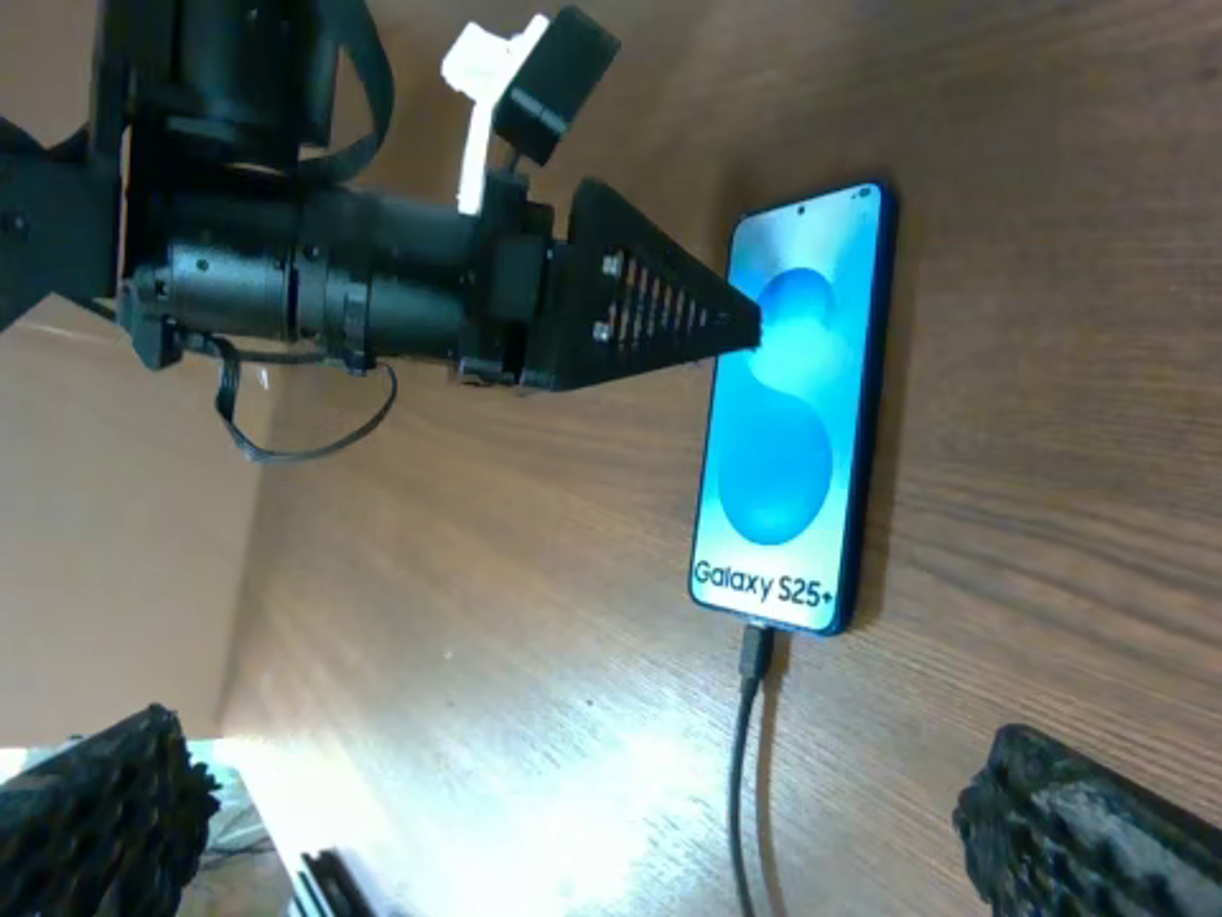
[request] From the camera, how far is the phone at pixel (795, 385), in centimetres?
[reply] around 30.3 centimetres
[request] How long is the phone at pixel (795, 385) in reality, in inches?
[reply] around 6.2 inches
